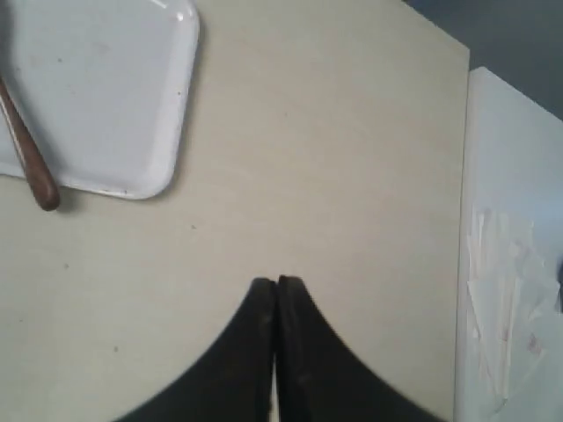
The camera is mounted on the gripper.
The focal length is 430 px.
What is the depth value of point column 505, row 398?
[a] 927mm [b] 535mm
b
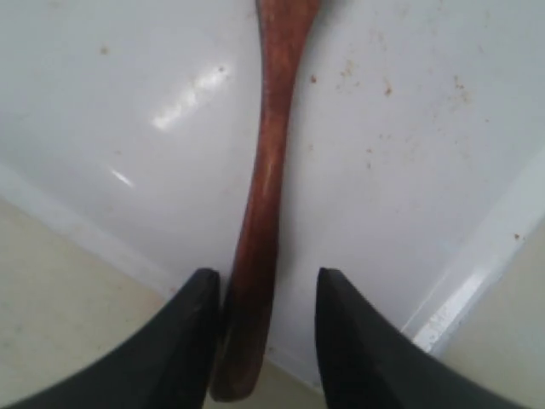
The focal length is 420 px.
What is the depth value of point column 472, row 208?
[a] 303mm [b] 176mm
b
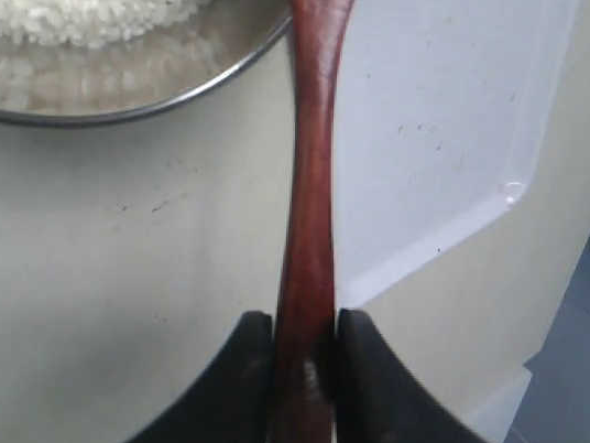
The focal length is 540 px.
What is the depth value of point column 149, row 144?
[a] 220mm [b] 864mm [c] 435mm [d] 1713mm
a
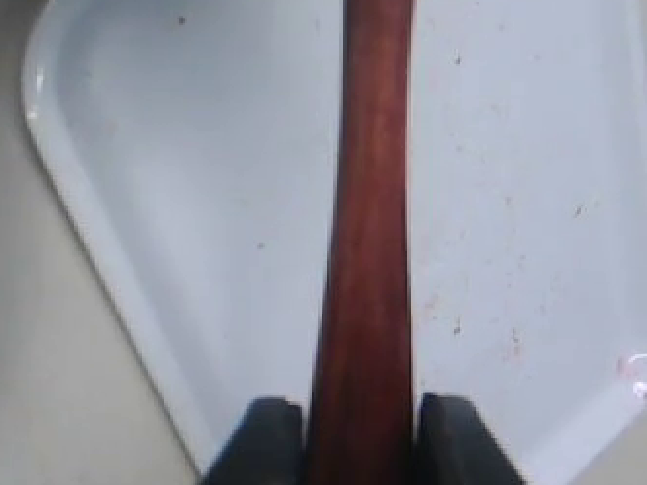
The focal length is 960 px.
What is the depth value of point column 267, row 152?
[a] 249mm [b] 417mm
a
